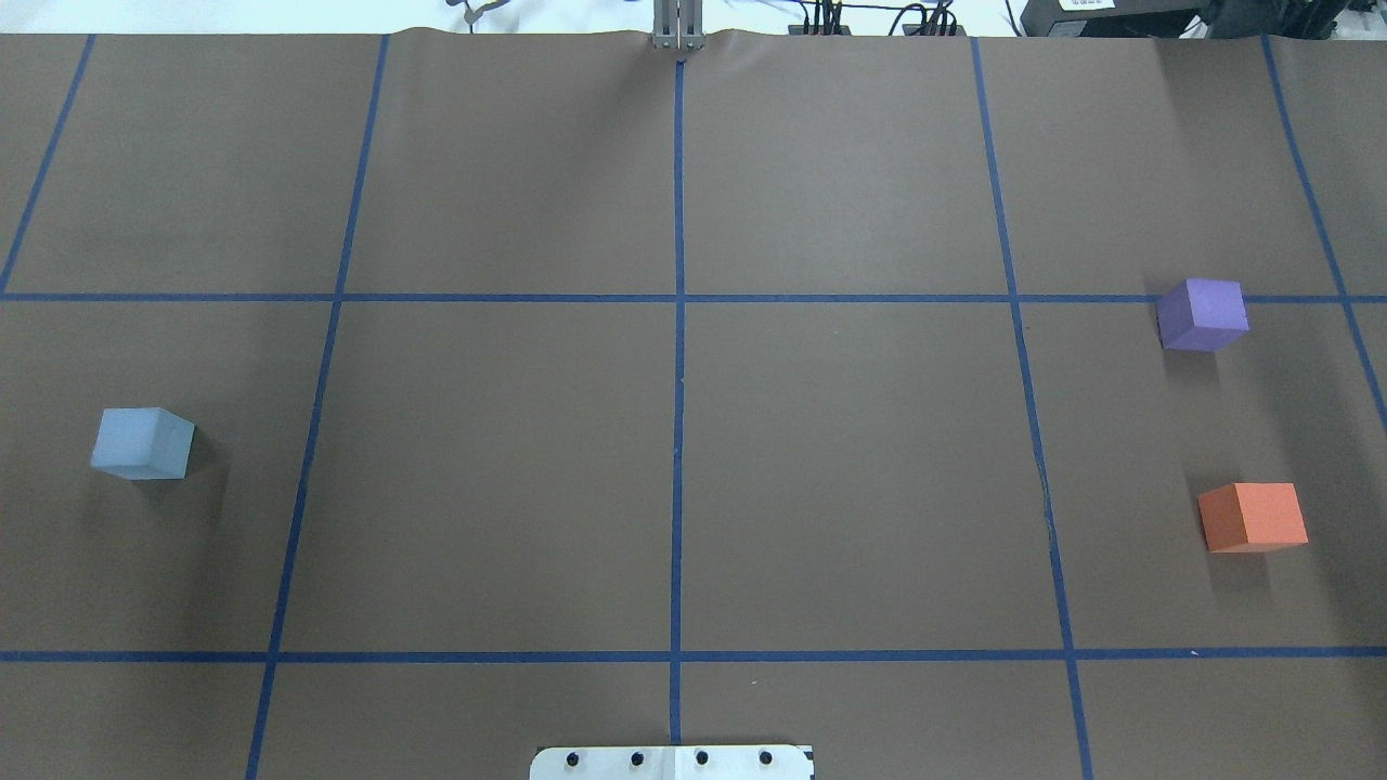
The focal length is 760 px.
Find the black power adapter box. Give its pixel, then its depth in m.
(1041, 18), 1.141 m
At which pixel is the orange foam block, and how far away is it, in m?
(1235, 518), 0.764 m
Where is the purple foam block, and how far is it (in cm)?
(1192, 315), 83.9 cm
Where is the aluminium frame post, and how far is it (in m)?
(677, 25), 0.986 m
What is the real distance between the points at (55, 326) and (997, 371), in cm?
108.3
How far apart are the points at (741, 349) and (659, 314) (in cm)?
10.6
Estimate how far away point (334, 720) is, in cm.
73.3
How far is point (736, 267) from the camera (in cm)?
92.2
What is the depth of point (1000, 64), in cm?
102.9
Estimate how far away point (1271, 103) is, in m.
1.024
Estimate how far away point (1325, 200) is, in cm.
96.6
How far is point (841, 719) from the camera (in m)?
0.738
